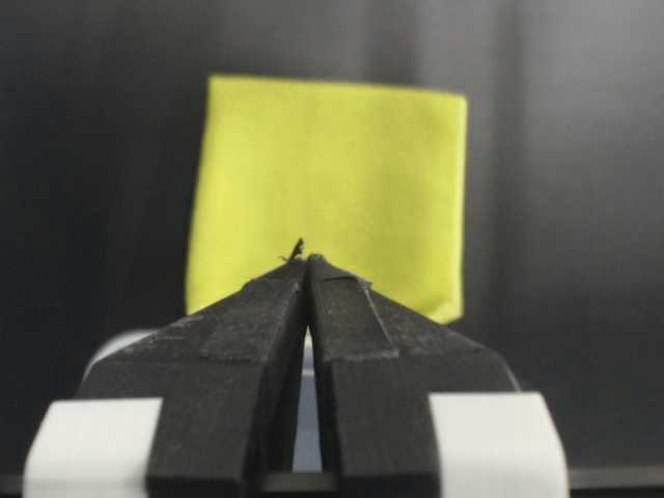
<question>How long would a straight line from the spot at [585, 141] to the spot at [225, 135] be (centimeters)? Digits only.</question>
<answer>21.7</answer>
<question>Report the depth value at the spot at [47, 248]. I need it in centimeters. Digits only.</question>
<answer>37.3</answer>
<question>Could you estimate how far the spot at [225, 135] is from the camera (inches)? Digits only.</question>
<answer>15.1</answer>
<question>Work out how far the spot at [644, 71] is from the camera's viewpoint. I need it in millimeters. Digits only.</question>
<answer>410</answer>
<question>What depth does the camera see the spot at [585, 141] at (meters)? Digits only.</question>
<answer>0.400</answer>
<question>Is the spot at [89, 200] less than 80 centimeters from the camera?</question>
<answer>yes</answer>
